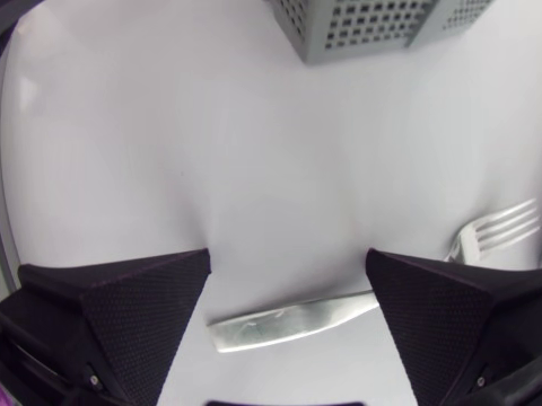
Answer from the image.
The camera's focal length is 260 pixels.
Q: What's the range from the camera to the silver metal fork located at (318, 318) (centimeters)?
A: Looks like 11.4 cm.
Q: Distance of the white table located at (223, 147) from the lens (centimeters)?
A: It's 12.3 cm away.
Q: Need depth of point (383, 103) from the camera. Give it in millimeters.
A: Close to 119 mm.
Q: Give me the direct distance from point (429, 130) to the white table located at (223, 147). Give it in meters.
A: Around 0.110 m, point to point.
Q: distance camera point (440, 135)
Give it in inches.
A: Around 4.6 in.
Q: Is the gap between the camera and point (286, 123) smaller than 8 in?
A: Yes.
